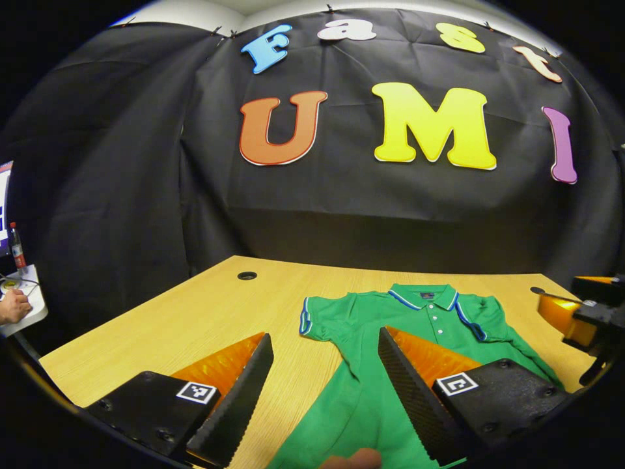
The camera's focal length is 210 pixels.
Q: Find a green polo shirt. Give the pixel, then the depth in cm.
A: (413,326), 28.3 cm
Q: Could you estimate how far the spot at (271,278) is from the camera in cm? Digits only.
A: 49.0
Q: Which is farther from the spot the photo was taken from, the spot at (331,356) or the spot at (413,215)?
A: spot at (413,215)
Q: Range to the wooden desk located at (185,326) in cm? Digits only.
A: 26.6
